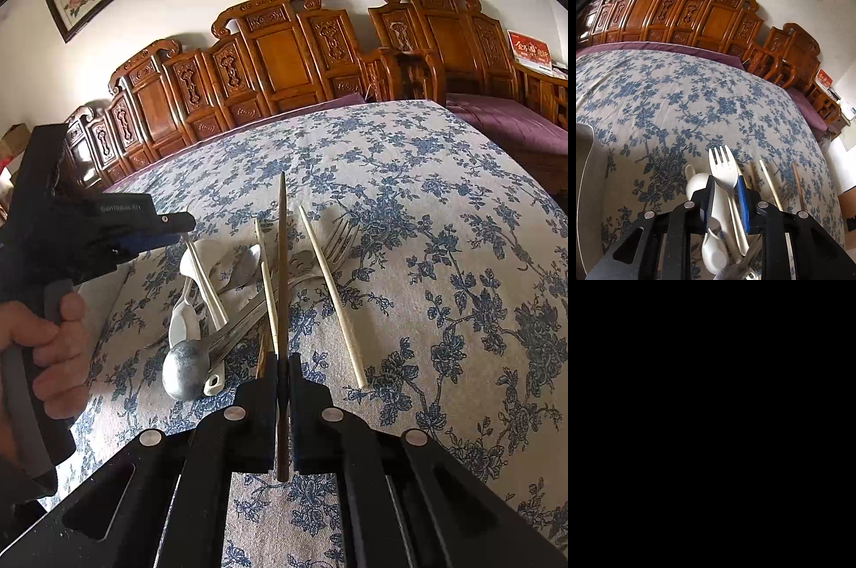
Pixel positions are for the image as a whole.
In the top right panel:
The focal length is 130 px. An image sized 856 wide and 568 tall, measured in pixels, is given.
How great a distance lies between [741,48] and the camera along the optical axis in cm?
92.1

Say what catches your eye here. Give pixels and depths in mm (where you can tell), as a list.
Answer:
- white fork (723, 167)
- floral cloth (683, 103): 254 mm
- metal spoon (737, 272)

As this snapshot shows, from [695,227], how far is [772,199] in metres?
0.17

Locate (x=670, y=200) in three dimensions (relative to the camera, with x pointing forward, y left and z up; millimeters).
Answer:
(145, 58, -73)

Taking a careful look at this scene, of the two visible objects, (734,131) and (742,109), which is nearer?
(734,131)

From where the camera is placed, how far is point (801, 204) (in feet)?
0.66

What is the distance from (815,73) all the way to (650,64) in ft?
5.23

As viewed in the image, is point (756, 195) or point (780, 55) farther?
point (780, 55)

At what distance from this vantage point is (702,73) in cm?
36.4

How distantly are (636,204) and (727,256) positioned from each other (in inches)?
4.91

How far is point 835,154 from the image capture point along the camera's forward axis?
1162 millimetres

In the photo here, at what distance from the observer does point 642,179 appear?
0.15 metres

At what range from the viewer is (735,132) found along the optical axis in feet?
0.84

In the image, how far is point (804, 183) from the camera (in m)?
0.24

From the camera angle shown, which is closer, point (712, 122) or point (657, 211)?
point (657, 211)

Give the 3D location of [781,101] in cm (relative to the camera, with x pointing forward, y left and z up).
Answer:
(44.8, -24.6, 15.1)

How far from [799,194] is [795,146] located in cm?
13.5

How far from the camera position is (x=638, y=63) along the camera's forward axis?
0.30 m
